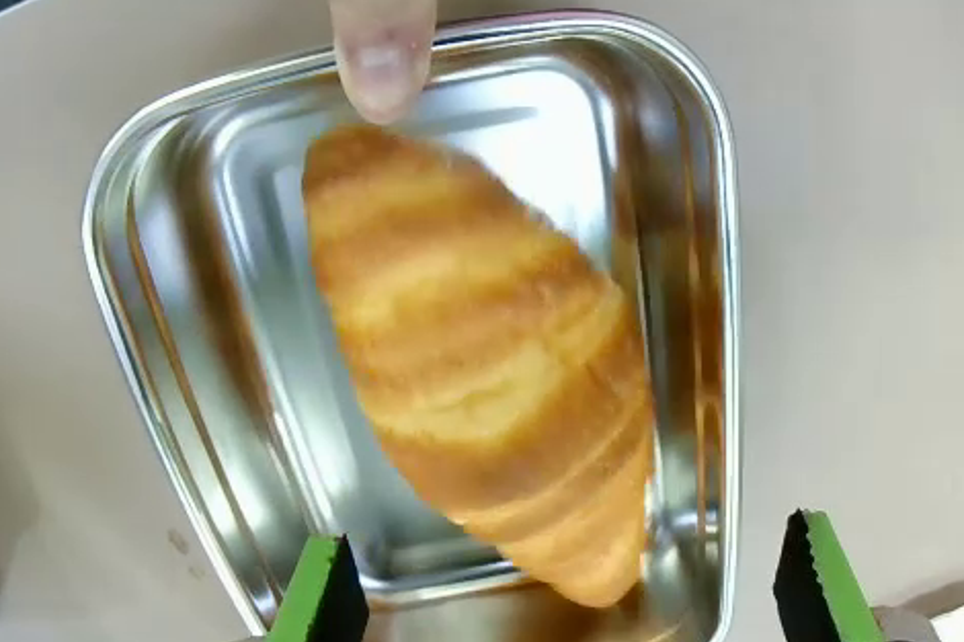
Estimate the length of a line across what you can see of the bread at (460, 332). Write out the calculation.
Physical span ~ 12.0 cm
Edge pixels: (304, 176), (645, 517)
Span in the image = sqrt((645 - 304)**2 + (517 - 176)**2) = 482 px
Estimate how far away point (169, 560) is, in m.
0.23
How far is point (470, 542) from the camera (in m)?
0.24
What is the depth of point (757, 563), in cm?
26.3
